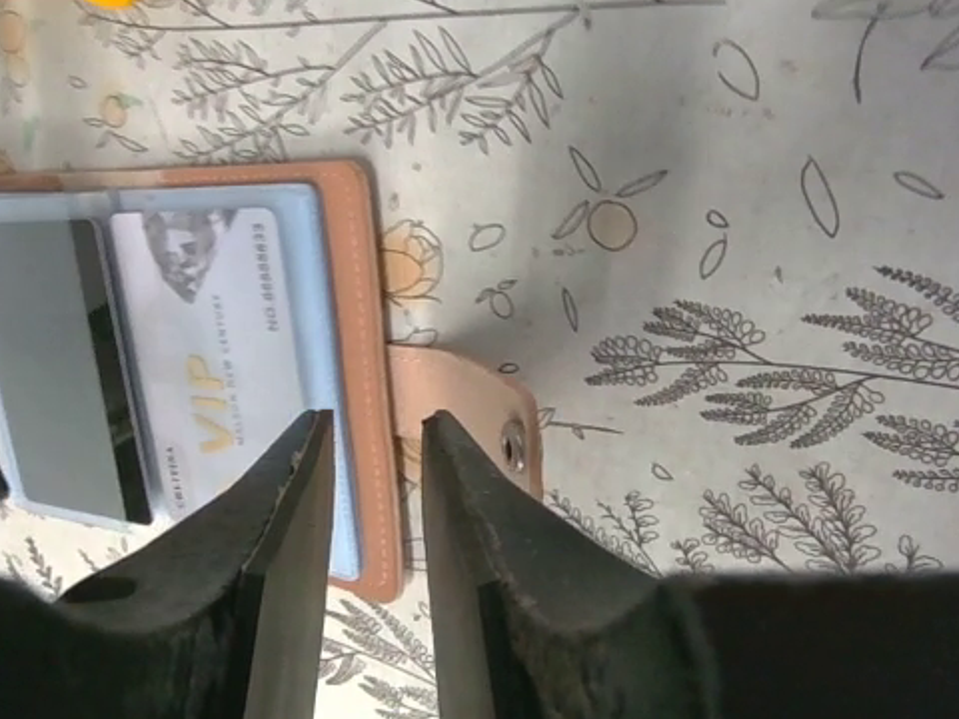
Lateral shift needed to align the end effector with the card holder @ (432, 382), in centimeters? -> right by 1.2
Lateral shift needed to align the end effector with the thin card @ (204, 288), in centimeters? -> left by 4.1
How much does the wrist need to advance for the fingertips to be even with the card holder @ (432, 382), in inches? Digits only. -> 1.2
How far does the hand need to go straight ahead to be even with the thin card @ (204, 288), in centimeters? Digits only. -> 5.7
